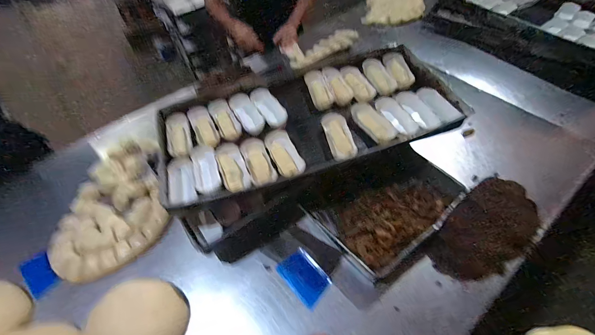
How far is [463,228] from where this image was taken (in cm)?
69.2

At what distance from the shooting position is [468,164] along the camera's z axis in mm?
828

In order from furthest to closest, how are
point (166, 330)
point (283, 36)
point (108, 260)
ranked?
point (283, 36) → point (108, 260) → point (166, 330)

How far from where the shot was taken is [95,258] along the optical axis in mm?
702

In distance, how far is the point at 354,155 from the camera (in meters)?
0.712

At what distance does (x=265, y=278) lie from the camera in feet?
2.262

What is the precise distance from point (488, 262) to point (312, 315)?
435 millimetres

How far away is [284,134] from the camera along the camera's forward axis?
74.7 cm

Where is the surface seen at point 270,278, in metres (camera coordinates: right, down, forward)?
(-0.066, 0.273, 0.689)

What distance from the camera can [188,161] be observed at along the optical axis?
0.732m

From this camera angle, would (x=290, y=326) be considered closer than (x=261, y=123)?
Yes

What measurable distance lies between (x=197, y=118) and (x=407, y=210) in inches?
24.50

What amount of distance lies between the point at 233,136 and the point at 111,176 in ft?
1.337

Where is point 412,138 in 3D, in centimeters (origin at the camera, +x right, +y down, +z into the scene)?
(30.4, -7.7, 73.7)

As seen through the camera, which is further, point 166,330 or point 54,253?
point 54,253

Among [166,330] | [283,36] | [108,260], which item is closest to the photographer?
[166,330]

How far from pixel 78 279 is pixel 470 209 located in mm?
978

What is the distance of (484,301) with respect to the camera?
2.069 ft

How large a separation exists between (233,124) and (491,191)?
708 millimetres

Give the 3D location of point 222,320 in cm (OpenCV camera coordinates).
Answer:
(-17.5, 35.5, 65.1)

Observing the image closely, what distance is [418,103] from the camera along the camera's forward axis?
785 millimetres

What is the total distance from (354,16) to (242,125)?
91.2cm
